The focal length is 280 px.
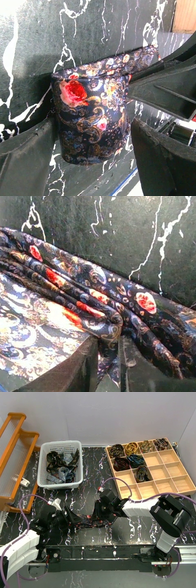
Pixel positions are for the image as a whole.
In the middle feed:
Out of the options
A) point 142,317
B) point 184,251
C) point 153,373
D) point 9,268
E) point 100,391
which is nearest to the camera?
point 153,373

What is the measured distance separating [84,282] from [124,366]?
0.068 m

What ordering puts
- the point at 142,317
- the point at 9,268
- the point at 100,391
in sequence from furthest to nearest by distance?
1. the point at 100,391
2. the point at 9,268
3. the point at 142,317

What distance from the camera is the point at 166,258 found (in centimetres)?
11.9

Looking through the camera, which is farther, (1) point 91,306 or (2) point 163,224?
(1) point 91,306

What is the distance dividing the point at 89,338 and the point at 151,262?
0.048m

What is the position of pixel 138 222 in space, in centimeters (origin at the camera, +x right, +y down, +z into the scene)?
(1.8, -3.1, 12.3)

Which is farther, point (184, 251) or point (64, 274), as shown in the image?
point (64, 274)

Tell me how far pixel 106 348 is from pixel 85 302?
28 mm

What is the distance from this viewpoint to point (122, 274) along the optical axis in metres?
0.140

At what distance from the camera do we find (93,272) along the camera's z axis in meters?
0.149

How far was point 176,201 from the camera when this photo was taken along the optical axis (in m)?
0.107

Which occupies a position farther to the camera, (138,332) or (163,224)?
(138,332)

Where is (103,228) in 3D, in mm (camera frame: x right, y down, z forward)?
(3, -32, 138)

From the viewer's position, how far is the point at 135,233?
0.412 ft

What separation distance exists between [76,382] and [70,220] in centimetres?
9.4

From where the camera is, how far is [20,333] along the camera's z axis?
15.3 centimetres

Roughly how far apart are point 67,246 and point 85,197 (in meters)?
0.032

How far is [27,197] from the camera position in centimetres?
17.0

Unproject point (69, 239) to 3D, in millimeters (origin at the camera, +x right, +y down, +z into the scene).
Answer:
(-16, -30, 158)

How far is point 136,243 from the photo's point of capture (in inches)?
5.00

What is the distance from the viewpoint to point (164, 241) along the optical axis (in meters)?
0.117

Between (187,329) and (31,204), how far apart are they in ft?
0.380
